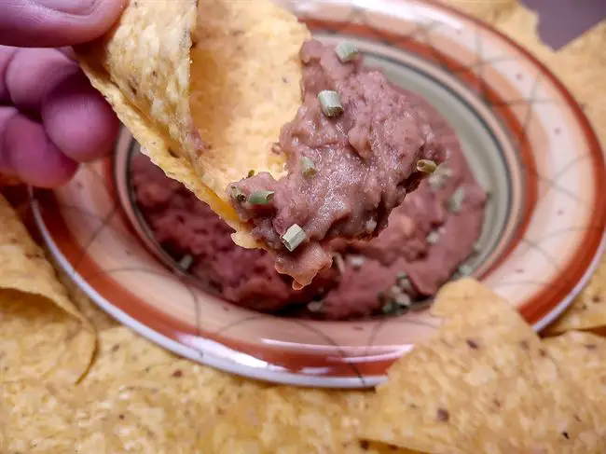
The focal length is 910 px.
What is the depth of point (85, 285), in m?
0.20
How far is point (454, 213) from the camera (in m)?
0.23
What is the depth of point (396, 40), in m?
0.25
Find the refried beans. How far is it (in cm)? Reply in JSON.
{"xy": [355, 264], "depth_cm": 21.4}
